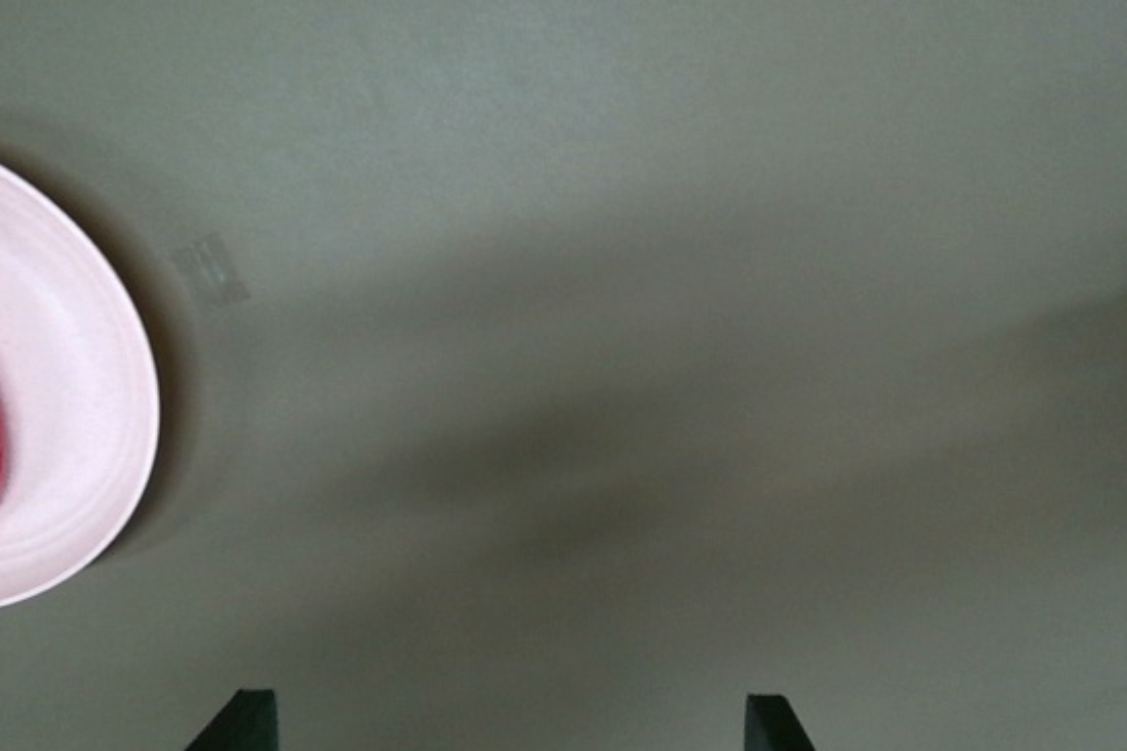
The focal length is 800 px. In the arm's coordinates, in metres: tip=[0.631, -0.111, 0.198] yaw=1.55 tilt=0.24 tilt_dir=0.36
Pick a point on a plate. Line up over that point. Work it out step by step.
Plate: pixel (48, 307)
Going straight down, the gripper lands at: (500, 412)
Offset right in the image ≈ -0.180 m
Offset up in the image ≈ 0.056 m
Image right, in the arm's axes = (cos(yaw), sin(yaw)) = (cos(1.55), sin(1.55)) = (0.021, 1.000)
Image up, in the arm's axes = (-sin(yaw), cos(yaw)) = (-1.000, 0.021)
Move = offset right · image right + offset up · image up = -0.180 · (0.021, 1.000) + 0.056 · (-1.000, 0.021) = (-0.060, -0.179) m
New position = tip + move = (0.631, -0.111) + (-0.060, -0.179) = (0.571, -0.290) m
Length of the move = √((-0.060)² + (-0.179)²) = 0.189 m
Lined up before the move (within 0.02 m)? 0.189 ≥ 0.02, so no
